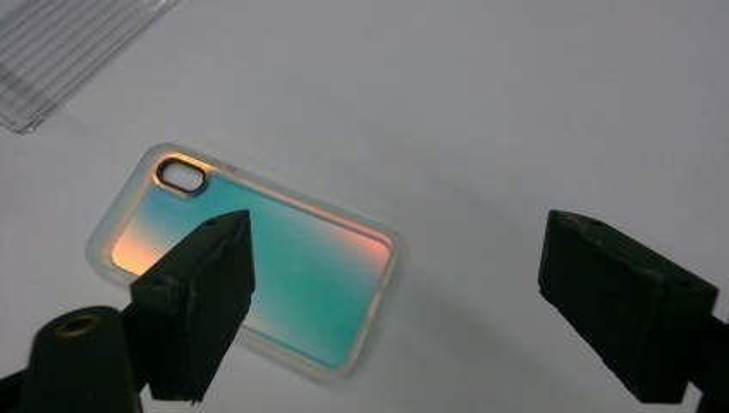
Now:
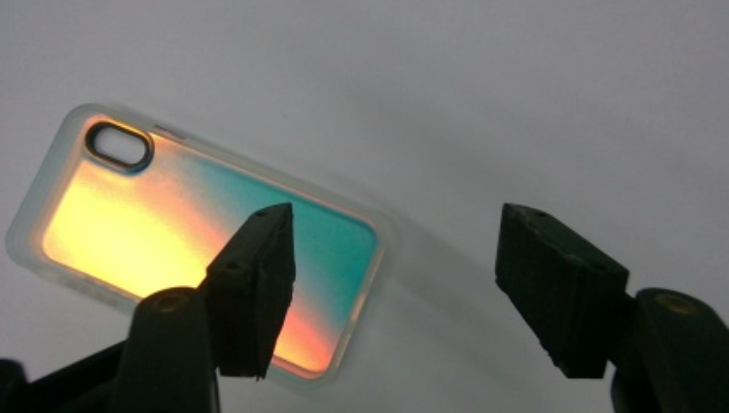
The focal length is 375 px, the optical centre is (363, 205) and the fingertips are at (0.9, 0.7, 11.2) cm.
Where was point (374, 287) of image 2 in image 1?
[388, 290]
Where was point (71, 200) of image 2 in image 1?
[138, 219]
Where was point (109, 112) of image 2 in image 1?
[178, 150]
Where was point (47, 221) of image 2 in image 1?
[117, 235]
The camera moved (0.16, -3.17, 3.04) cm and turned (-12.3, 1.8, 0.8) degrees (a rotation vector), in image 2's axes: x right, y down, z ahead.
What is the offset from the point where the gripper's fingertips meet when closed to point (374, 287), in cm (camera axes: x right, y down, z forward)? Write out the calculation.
In image 1: (388, 290)
Lens distortion: small
Corrected for the turn = (388, 290) rotated by (12.3, -1.8, -0.8) degrees = (376, 208)
Parallax in y = 208 − 287 = -79 px
Pixels from centre = 208 − 205 = 3 px
Depth = (focal length × move down − pixels from centre × move ahead) ÷ parallax = (375 × (-3.17) − 3 × 3.04) ÷ (-79) = (-1188.75 − 9.12) ÷ (-79) = -1197.87 ÷ (-79) = 15.2 cm
Right of the camera = (x − centre x) × depth ÷ focal length = (374 − 363) × 15.2 ÷ 375 = 0.4 cm
Down from the camera = (y − centre y) × depth ÷ focal length = (287 − 205) × 15.2 ÷ 375 = 3.3 cm
From the fingertips = (right, down, depth) − fingertips = (0.4, 3.3, 15.2) − (0.9, 0.7, 11.2) = (-0.5, 2.6, 4.0) cm
Between the fingers? no
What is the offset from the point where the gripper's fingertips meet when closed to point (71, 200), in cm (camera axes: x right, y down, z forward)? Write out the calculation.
In image 1: (138, 219)
Lens distortion: small
Corrected for the turn = (138, 219) rotated by (12.3, -1.8, -0.8) degrees = (118, 141)
Parallax in y = 141 − 200 = -59 px
Pixels from centre = 141 − 205 = -64 px
Depth = (focal length × move down − pixels from centre × move ahead) ÷ parallax = (375 × (-3.17) − (-64) × 3.04) ÷ (-59) = (-1188.75 − (-194.56)) ÷ (-59) = -994.19 ÷ (-59) = 16.9 cm
Right of the camera = (x − centre x) × depth ÷ focal length = (71 − 363) × 16.9 ÷ 375 = -13.2 cm
Down from the camera = (y − centre y) × depth ÷ focal length = (200 − 205) × 16.9 ÷ 375 = -0.2 cm
From the fingertips = (right, down, depth) − fingertips = (-13.2, -0.2, 16.9) − (0.9, 0.7, 11.2) = (-14.1, -0.9, 5.7) cm
Between the fingers? no
